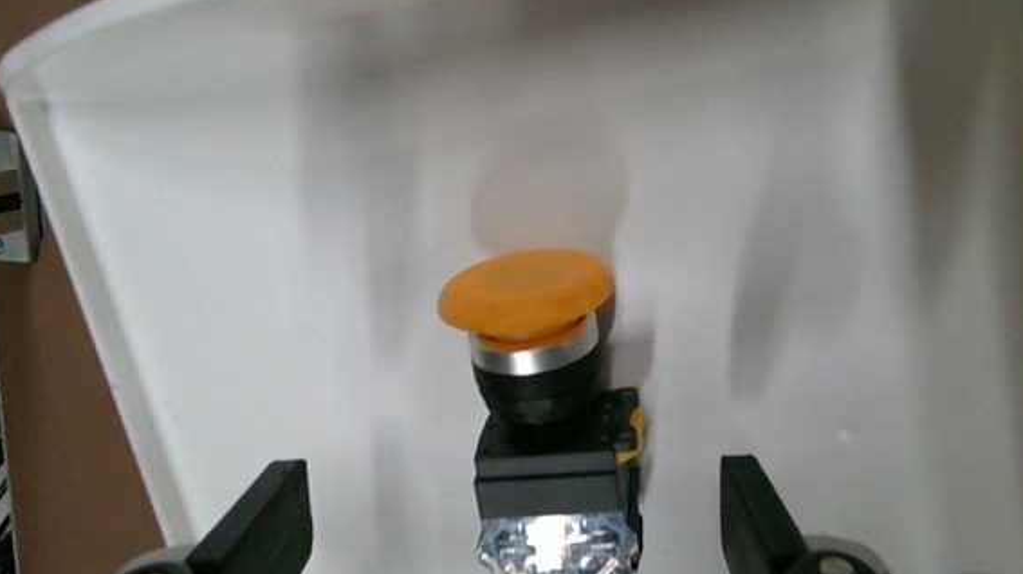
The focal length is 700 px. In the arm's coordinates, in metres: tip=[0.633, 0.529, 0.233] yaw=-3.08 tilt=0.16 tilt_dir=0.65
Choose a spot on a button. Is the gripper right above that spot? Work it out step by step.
Button: pixel (527, 374)
Going straight down, the gripper lands at: (515, 470)
Offset right in the picture ~ 0.006 m
Offset up in the picture ~ 0.029 m
Picture right, in the arm's axes = (cos(yaw), sin(yaw)) = (cos(-3.08), sin(-3.08)) = (-0.998, -0.062)
Picture up, in the arm's axes = (-sin(yaw), cos(yaw)) = (0.062, -0.998)
Move = offset right * picture right + offset up * picture up = 0.006 * (-0.998, -0.062) + 0.029 * (0.062, -0.998) = (-0.004, -0.029) m
Goal = tip + move = (0.633, 0.529) + (-0.004, -0.029) = (0.629, 0.500) m
Length of the move = sqrt((-0.004)**2 + (-0.029)**2) = 0.029 m
Lined up (within 0.02 m)? 0.029 >= 0.02, so no
